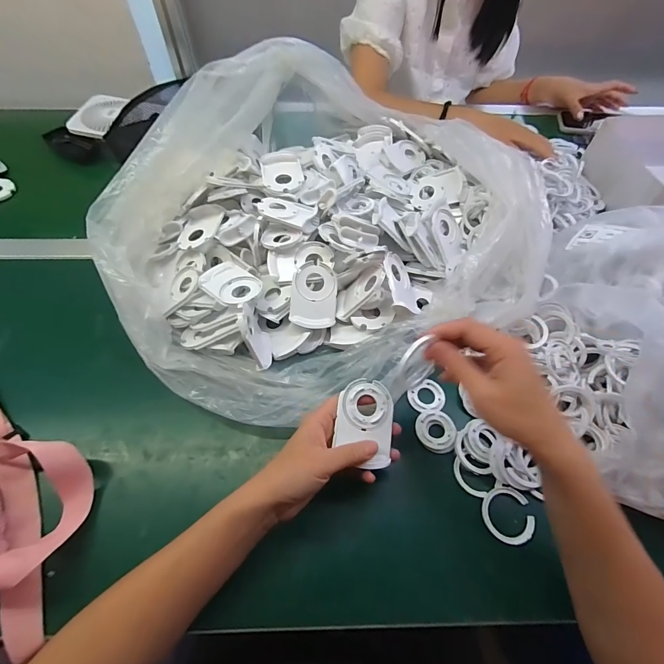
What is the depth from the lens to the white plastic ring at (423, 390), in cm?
42.7
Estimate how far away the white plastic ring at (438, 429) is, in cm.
40.1
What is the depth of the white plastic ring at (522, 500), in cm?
35.8
